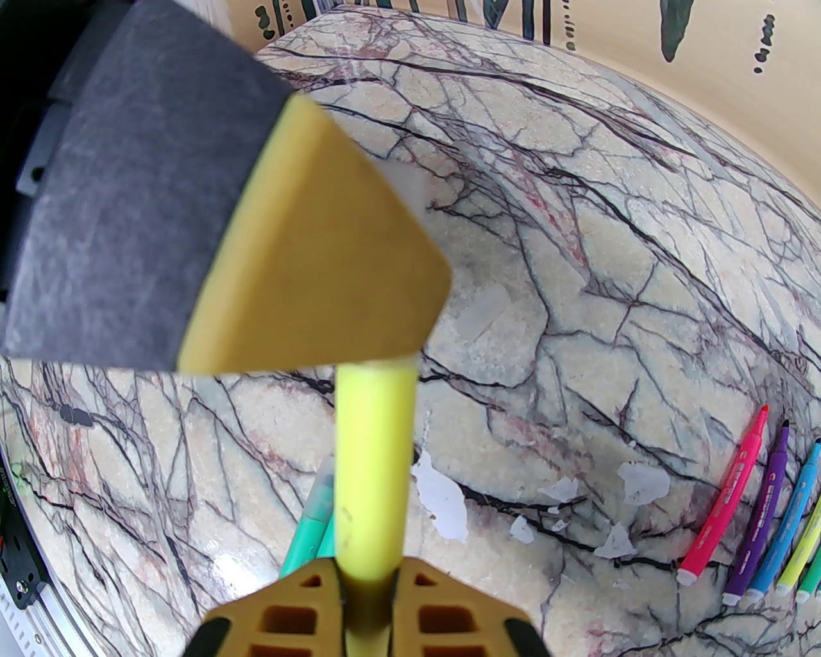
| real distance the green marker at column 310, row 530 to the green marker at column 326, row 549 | 13 millimetres |
